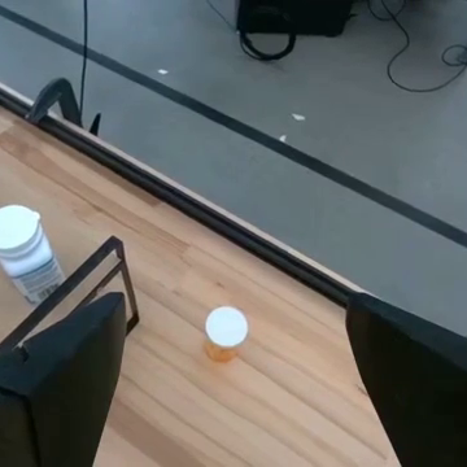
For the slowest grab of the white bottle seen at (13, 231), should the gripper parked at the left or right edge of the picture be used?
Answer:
Right.
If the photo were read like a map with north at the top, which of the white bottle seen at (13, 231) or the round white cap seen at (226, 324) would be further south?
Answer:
The round white cap.
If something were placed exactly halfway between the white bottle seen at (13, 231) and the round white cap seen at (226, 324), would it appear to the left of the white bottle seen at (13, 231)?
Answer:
No.
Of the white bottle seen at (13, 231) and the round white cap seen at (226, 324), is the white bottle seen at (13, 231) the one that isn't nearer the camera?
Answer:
No.
